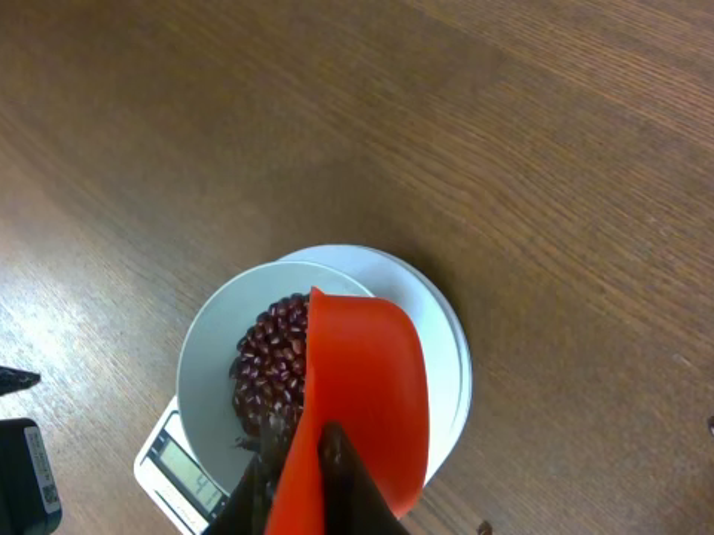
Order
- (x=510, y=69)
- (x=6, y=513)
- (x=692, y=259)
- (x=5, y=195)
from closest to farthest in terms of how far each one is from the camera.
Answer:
(x=6, y=513)
(x=692, y=259)
(x=510, y=69)
(x=5, y=195)

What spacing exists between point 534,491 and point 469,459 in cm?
3.7

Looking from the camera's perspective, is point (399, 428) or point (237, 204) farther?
point (237, 204)

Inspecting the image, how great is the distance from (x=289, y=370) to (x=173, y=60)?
0.285 metres

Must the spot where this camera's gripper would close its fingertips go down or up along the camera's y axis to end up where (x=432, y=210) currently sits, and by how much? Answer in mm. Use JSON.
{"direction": "up", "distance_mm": 71}

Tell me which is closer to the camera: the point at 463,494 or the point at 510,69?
the point at 463,494

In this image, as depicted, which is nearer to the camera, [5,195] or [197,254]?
[197,254]

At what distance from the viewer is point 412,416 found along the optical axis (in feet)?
0.360

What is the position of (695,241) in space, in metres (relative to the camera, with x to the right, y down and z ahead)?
(0.182, -0.014, 0.276)

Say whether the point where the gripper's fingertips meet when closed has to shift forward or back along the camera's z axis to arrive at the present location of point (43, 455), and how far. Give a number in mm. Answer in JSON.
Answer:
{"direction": "forward", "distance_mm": 69}

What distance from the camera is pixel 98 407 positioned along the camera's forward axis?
1.145 ft

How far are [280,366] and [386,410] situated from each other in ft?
0.547

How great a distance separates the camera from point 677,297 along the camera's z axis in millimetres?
273

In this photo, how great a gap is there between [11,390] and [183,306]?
123 millimetres

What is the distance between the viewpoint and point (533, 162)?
30.4 centimetres

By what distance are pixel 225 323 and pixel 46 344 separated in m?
0.215

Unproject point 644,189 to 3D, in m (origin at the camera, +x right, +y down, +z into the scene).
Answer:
(0.162, -0.044, 0.286)

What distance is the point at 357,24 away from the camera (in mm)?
350

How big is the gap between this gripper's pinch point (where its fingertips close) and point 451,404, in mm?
173

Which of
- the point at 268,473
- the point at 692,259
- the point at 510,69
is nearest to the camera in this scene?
the point at 268,473

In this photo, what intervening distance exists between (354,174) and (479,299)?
0.382ft

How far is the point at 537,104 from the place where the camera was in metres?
0.309

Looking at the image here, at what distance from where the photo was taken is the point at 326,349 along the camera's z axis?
4.38 inches

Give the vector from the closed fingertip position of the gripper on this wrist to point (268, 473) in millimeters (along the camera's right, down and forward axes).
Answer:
(-4, -5, -25)

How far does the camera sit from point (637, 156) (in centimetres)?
29.1

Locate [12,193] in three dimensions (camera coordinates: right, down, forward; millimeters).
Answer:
(-312, -67, 409)

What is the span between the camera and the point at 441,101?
32.5cm
